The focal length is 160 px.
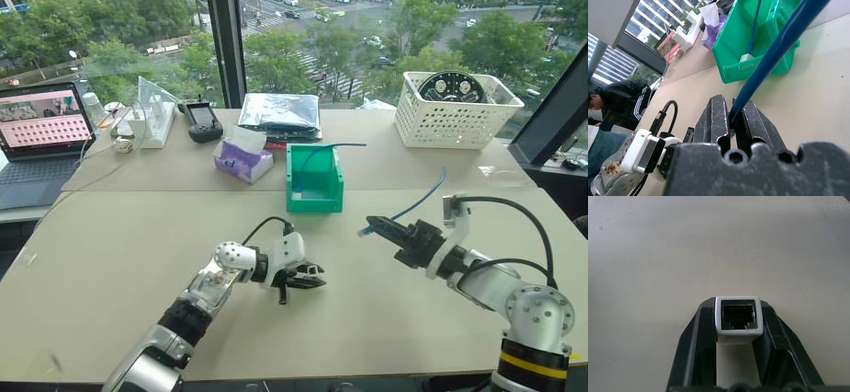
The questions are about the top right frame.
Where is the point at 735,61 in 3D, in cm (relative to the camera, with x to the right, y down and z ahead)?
(3.5, -6.8, 30.3)

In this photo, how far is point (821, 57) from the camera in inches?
8.53

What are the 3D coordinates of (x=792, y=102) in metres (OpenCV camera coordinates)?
(0.103, 0.006, 0.218)

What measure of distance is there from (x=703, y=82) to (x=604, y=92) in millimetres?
1079

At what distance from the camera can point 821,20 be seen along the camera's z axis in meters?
0.25

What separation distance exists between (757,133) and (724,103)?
0.083 feet

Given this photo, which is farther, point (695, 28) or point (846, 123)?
point (695, 28)

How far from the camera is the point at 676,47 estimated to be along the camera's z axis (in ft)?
2.83

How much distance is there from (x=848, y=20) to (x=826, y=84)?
0.10 metres

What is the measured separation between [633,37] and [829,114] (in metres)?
1.23

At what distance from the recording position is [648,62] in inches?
44.76

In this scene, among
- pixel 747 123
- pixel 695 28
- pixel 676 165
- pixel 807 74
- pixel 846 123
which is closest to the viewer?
pixel 676 165

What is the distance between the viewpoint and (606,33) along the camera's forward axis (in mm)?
943

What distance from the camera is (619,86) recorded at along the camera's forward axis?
3.790ft

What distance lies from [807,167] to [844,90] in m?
0.18

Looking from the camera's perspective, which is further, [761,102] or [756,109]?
[761,102]

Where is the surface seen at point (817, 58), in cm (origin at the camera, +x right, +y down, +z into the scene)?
(14.0, -5.4, 22.1)

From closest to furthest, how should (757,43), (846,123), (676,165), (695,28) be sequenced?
(676,165) < (846,123) < (757,43) < (695,28)

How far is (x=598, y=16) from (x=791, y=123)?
110.8cm

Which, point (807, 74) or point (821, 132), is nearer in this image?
point (821, 132)

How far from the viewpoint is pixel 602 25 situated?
0.91m

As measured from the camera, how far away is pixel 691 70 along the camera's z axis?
1.798ft

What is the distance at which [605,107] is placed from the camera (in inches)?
49.06
